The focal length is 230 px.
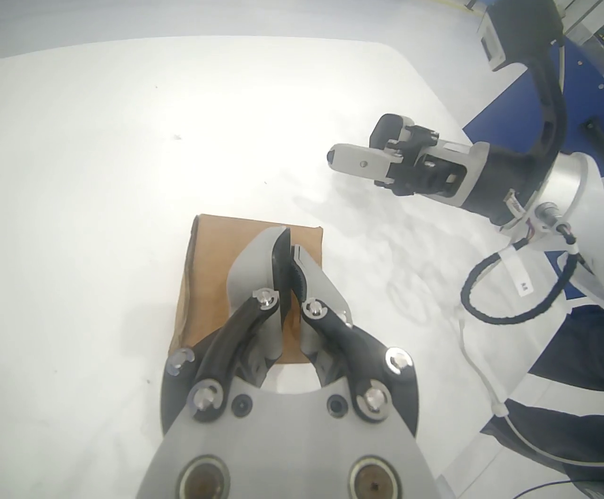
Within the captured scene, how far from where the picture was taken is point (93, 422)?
14.6cm

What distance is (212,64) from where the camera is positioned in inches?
11.58

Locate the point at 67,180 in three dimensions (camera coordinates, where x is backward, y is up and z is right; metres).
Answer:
(-0.196, 0.063, -0.209)

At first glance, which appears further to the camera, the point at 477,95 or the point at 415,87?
the point at 477,95

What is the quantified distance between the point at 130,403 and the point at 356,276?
22.0 cm

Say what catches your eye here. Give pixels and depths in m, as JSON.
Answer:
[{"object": "small brown carton", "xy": [214, 265], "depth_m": 0.179}]

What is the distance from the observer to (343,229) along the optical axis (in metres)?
0.26

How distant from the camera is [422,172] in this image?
0.544 feet

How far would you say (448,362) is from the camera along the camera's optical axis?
0.767 ft

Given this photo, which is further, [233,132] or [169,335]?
[233,132]

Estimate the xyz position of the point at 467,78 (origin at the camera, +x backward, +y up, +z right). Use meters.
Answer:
(-2.103, 1.706, 1.744)

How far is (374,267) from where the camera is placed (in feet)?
0.82

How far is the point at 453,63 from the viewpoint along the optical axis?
2136mm

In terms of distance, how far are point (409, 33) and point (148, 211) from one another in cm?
311.6

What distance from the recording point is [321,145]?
293mm

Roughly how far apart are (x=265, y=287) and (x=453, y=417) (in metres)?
0.26

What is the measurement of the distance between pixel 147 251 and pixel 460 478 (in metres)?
1.36
